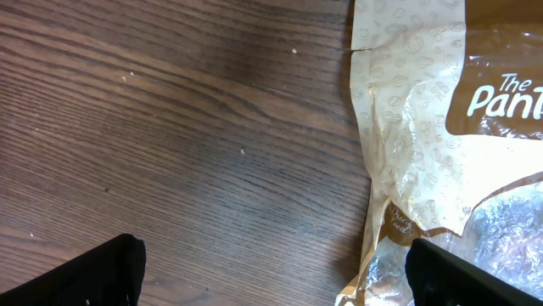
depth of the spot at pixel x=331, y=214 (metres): 0.172
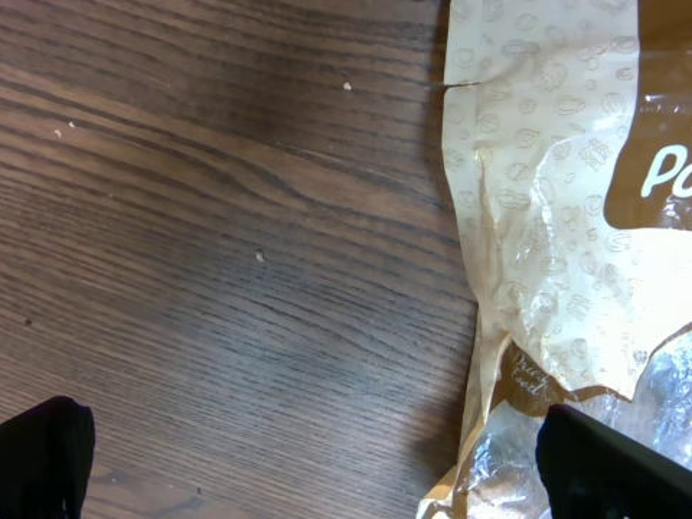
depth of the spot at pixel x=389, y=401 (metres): 0.180
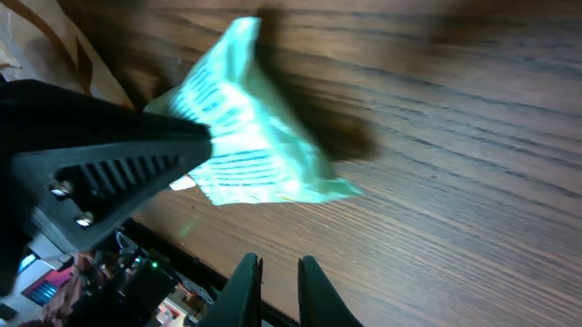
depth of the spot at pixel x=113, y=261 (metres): 0.460
